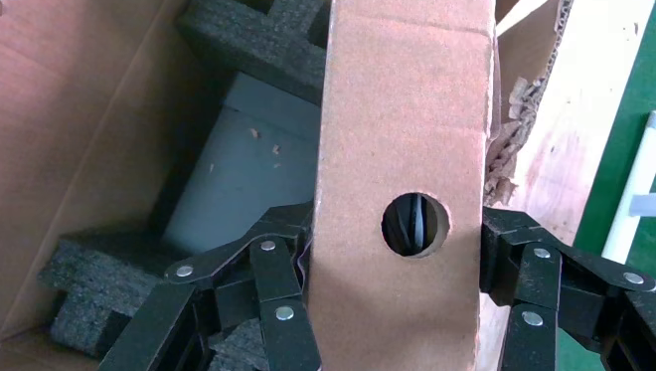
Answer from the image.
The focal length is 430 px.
Say the depth of the carton at (60, 116). (Unit: cm) Answer: 33.4 centimetres
Tell me the distance from the viewpoint to the spot at (466, 260). (Unit: cm) Answer: 12.9 centimetres
Work out which of the spot at (54, 330) and the spot at (142, 161) is closer to the camera. Answer: the spot at (54, 330)
Tell me by how much the spot at (252, 160) is farther from the camera than the spot at (10, 309). (Unit: cm) Answer: 13.3 centimetres
Distance, the spot at (54, 330) to the carton at (60, 116)? (Unit: cm) Answer: 18.6 centimetres
Tell me the distance from the viewpoint to the spot at (137, 57). (Unit: cm) Answer: 39.3 centimetres
